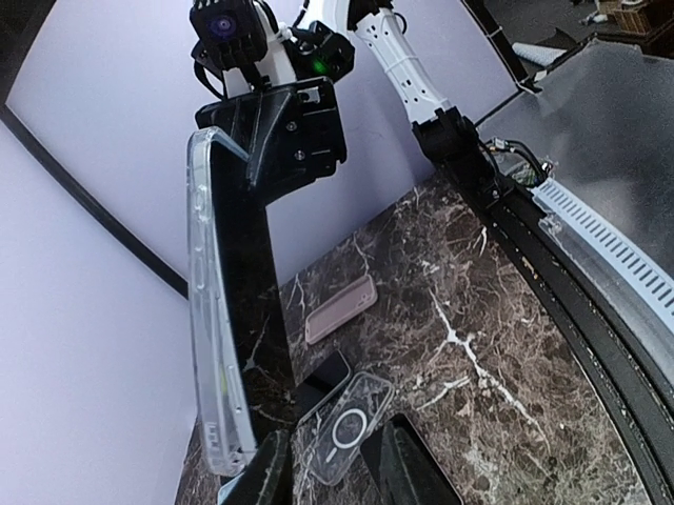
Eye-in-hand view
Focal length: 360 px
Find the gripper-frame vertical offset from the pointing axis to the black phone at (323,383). Down: 293 mm
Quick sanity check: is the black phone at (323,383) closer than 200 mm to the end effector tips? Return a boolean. False
